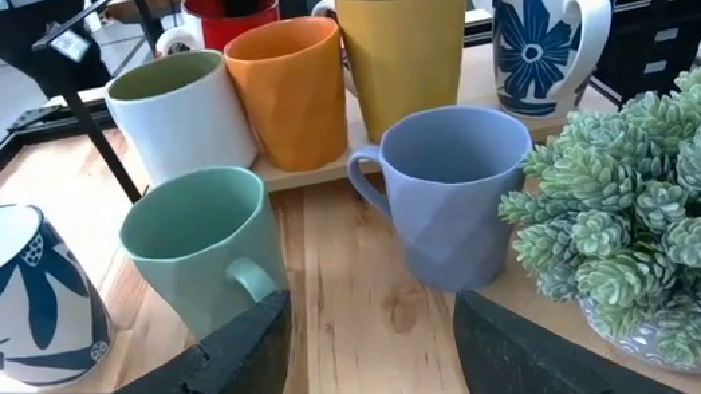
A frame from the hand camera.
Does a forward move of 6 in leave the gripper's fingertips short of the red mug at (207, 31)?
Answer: Yes.
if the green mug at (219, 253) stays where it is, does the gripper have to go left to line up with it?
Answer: Yes.
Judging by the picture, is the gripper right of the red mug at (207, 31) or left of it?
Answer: Right.
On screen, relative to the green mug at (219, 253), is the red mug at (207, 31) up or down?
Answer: Up.
